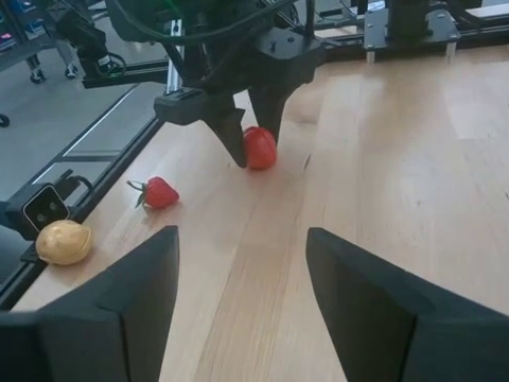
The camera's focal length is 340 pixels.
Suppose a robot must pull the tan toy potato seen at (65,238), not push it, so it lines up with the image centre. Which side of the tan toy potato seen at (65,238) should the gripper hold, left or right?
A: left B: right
B
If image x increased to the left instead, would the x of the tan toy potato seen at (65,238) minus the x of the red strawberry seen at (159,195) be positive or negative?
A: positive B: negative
A
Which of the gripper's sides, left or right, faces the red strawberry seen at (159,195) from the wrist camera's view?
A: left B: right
A
